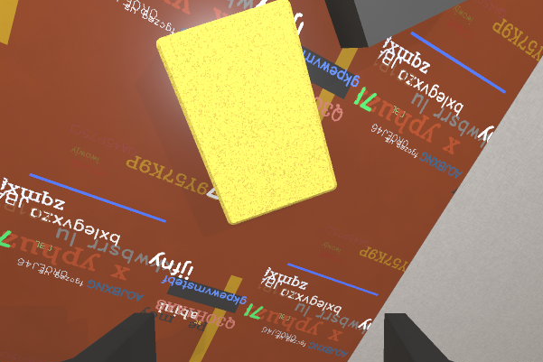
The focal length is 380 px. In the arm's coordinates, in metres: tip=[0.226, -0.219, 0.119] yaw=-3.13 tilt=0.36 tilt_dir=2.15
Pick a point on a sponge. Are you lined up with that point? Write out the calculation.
Sponge: at (251, 109)
Where the gripper would land: (243, 202)
Offset right in the picture ≈ 0.006 m
Offset up in the picture ≈ 0.061 m
Picture right, in the arm's axes = (cos(yaw), sin(yaw)) = (cos(-3.13), sin(-3.13)) = (-1.000, -0.012)
Picture up, in the arm's axes = (-sin(yaw), cos(yaw)) = (0.012, -1.000)
Move = offset right · picture right + offset up · picture up = 0.006 · (-1.000, -0.012) + 0.061 · (0.012, -1.000) = (-0.005, -0.061) m
Target = tip + move = (0.226, -0.219) + (-0.005, -0.061) = (0.221, -0.280) m
Length of the move = √((-0.005)² + (-0.061)²) = 0.061 m
Lined up (within 0.02 m)? 0.061 ≥ 0.02, so no
